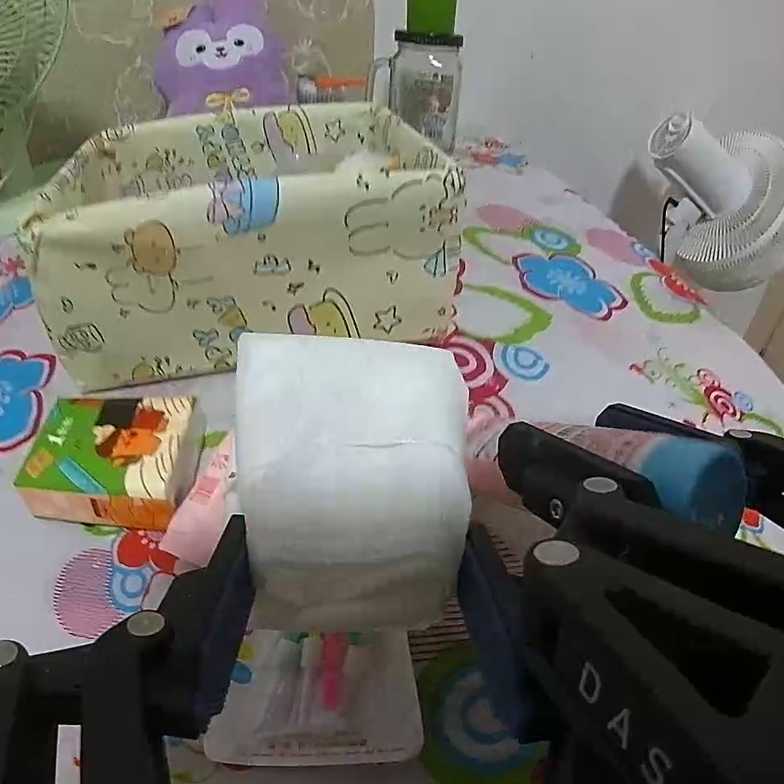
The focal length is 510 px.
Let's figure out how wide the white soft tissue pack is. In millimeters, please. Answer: 54 millimetres
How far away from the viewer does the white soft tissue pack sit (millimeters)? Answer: I'd estimate 124 millimetres.
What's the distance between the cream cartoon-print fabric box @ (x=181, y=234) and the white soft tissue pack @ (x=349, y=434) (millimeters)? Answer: Somewhere around 116 millimetres.
